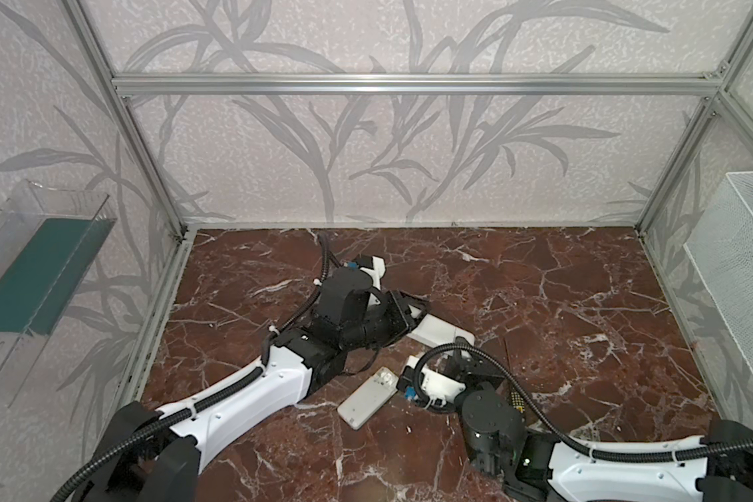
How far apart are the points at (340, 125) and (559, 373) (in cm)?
69.7
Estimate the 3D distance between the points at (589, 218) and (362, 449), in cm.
84.5
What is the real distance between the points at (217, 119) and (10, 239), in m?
0.467
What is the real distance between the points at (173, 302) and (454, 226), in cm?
70.4
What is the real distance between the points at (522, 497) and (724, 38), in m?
0.912
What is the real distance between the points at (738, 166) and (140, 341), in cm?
130.6
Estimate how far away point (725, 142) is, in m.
1.006
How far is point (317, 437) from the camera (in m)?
0.904
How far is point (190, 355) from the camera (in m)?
1.018
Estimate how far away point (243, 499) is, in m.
0.838
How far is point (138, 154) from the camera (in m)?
1.075
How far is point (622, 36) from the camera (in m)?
0.931
